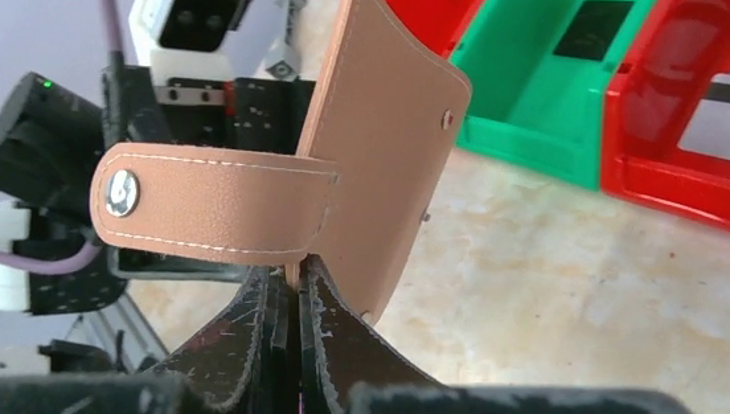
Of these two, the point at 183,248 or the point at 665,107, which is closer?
the point at 183,248

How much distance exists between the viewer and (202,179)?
10.7cm

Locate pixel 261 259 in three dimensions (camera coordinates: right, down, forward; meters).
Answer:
(-0.021, 0.010, 0.112)

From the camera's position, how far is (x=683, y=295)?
341 millimetres

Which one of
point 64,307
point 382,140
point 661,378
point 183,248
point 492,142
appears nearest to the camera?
point 183,248

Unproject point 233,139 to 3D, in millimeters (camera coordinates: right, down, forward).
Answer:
(-75, -38, 317)

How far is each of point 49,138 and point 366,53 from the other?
0.752 ft

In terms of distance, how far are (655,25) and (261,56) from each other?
587 millimetres

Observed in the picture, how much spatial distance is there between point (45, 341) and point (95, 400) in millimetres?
863

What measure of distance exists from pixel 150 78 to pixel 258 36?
1.885 feet

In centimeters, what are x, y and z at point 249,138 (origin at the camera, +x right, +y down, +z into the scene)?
(-6.6, -3.9, 31.9)

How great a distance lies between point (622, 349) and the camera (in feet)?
1.142

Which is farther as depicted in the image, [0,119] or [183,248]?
[0,119]

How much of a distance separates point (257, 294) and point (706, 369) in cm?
29.8

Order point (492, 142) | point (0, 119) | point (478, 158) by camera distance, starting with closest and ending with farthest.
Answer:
point (0, 119) → point (492, 142) → point (478, 158)

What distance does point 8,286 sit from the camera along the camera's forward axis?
33.9 centimetres

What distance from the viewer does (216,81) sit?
31.8 cm

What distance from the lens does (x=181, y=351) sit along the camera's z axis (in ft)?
0.273

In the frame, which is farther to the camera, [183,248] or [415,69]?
[415,69]

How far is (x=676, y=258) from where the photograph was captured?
351 mm

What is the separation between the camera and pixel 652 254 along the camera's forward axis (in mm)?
360

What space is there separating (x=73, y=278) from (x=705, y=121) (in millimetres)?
407

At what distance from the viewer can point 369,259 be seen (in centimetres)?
16.7
